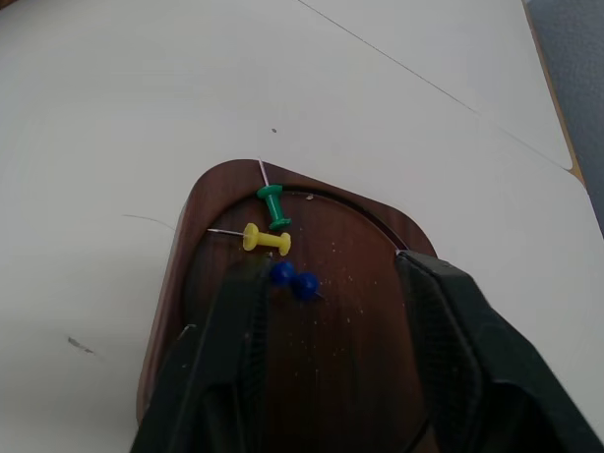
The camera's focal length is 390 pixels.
In three-dimensional space, how far apart are the surface at (x=320, y=209) and the dark brown tray seen at (x=197, y=204)? 4.0 cm.
which one closer to camera, the surface at (x=383, y=201) or the surface at (x=332, y=251)? The surface at (x=332, y=251).
So how far is the surface at (x=288, y=187) from the surface at (x=332, y=251)? 2.7 cm.
Say the depth of the surface at (x=288, y=187). 13.4 cm.
Looking at this photo, what's the depth of the dark brown tray seen at (x=197, y=204)? 12.3 cm.
The surface at (x=529, y=146) is how far from the camera? 28.8 cm.
how far is the surface at (x=223, y=87) from the surface at (x=529, y=146) in real life 23.6 cm.
How far away from the viewer does the surface at (x=223, y=87) sit? 16.6 cm.
